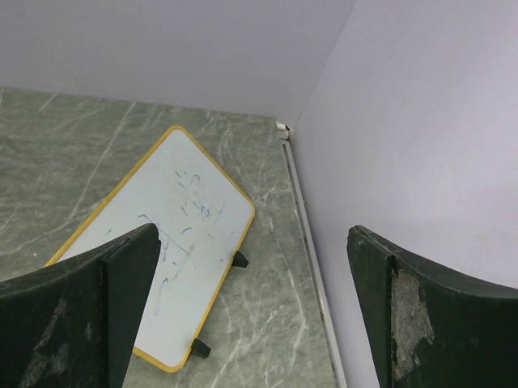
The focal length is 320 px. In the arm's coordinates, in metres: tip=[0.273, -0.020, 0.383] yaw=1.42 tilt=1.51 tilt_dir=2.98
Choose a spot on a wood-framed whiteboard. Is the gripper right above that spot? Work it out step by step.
Wood-framed whiteboard: at (176, 189)
Spot straight below the gripper: (194, 351)
Error right in the image ≈ -0.060 m
Error up in the image ≈ 0.205 m
Image right, in the arm's axes = (cos(yaw), sin(yaw)) = (cos(1.42), sin(1.42)) = (0.150, 0.989)
Image up, in the arm's axes = (-sin(yaw), cos(yaw)) = (-0.989, 0.150)
Move = error right × image right + error up × image up = -0.060 × (0.150, 0.989) + 0.205 × (-0.989, 0.150) = (-0.212, -0.029) m
New position = tip + move = (0.273, -0.020) + (-0.212, -0.029) = (0.061, -0.049) m
Distance to move = √((-0.212)² + (-0.029)²) = 0.214 m
Lined up (within 0.02 m)? 0.214 ≥ 0.02, so no
